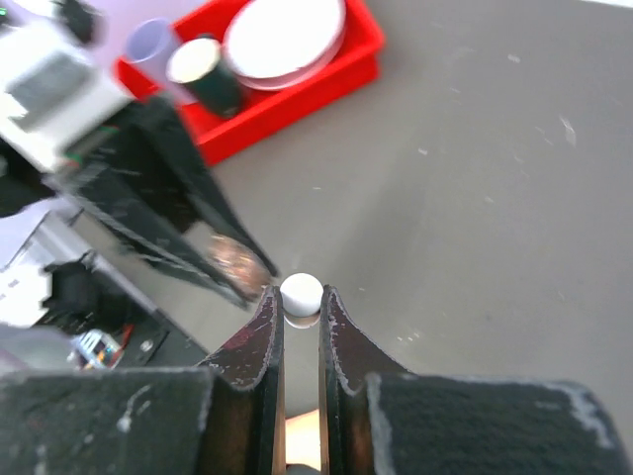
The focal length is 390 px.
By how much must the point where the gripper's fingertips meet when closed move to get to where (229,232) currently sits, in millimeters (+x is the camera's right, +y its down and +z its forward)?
(-50, -26, 92)

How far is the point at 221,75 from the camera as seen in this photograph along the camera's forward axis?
59.6 cm

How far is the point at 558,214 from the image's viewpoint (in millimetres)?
460

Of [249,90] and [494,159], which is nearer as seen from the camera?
[494,159]

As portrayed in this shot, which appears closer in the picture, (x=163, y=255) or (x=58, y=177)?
(x=58, y=177)

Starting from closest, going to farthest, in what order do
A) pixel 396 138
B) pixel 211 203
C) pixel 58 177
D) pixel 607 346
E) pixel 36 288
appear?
pixel 58 177
pixel 211 203
pixel 607 346
pixel 36 288
pixel 396 138

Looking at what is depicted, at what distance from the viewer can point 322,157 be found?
594mm

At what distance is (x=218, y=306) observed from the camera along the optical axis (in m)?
0.570

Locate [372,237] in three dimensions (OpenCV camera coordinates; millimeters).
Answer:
(76, -5, 527)

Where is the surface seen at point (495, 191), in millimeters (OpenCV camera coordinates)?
(228, -63, 493)

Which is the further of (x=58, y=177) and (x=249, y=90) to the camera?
(x=249, y=90)

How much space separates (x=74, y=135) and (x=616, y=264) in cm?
51.5

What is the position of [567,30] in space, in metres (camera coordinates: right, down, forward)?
(0.349, -0.293, 0.534)

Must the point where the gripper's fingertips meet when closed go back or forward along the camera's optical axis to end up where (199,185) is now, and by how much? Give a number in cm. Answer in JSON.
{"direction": "forward", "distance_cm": 7.9}

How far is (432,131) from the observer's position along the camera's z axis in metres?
0.549

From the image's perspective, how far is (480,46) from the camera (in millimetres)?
570

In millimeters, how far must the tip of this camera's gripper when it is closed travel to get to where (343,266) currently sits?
380

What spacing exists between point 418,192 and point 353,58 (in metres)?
0.207

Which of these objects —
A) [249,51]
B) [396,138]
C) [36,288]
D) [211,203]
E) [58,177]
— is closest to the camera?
[58,177]

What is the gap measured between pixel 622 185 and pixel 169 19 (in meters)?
0.813

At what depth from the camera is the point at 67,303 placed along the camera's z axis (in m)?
0.488

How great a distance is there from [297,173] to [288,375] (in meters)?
0.295

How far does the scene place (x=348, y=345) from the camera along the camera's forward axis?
9.0 centimetres

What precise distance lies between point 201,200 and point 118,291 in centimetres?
46.7

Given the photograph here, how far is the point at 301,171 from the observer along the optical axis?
0.599 m

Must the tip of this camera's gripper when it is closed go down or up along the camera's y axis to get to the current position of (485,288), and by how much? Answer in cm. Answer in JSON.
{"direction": "down", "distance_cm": 3.7}

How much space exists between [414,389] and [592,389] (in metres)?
0.476
